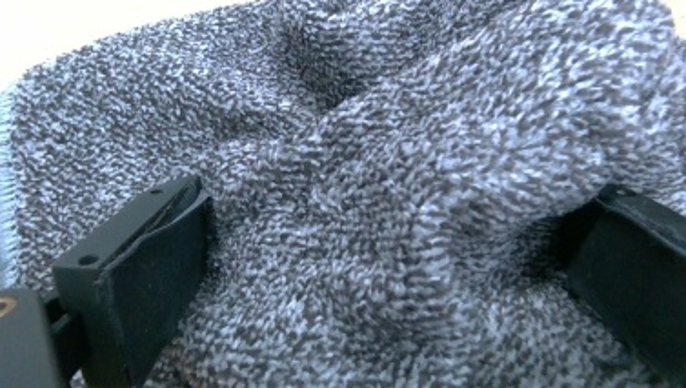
1. How far back is the surface at x=39, y=86 relative to the surface at x=499, y=215, as seen by the camera?
A) 25 millimetres
B) 48 millimetres
C) 93 millimetres
A)
2. How far back is the surface at x=59, y=33 relative to the surface at x=284, y=206, as seen by the camera?
A) 115 millimetres
B) 521 millimetres
C) 54 millimetres
D) 245 millimetres
C)
3. Along the viewing direction, how far away is the surface at x=117, y=88?
A) 192 millimetres
B) 96 millimetres
C) 385 millimetres
B)
4. Let me check the distance from the surface at x=39, y=86 to the surface at x=499, y=215.
A) 559 millimetres
B) 107 millimetres
C) 322 millimetres
D) 185 millimetres
B)
5. Depth reading at the surface at x=42, y=275?
A) 18 millimetres
B) 82 millimetres
C) 50 millimetres
D) 30 millimetres
B)
6. What depth would a depth sensor at the camera report for the surface at x=77, y=175?
A) 186 millimetres
B) 91 millimetres
C) 64 millimetres
D) 130 millimetres
B)
